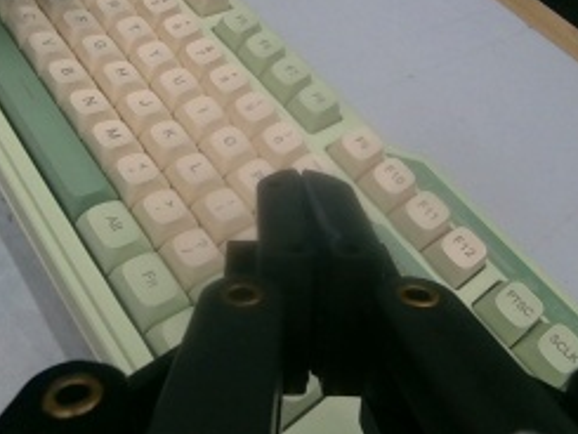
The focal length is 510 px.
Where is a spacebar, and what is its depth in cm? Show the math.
Location: (67, 166)
Endpoints: (10, 119), (48, 95)
Apparent size = sqrt((48 - 10)^2 + (119 - 95)^2) = 45 px
True size ≈ 1.7 cm
Depth = focal length * true size / apparent size = 510 * 1.7 / 45 = 19.3 cm
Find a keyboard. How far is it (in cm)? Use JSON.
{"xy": [140, 100], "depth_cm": 20.5}
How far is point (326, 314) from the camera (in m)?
0.080
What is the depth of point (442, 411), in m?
0.055
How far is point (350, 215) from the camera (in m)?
0.093
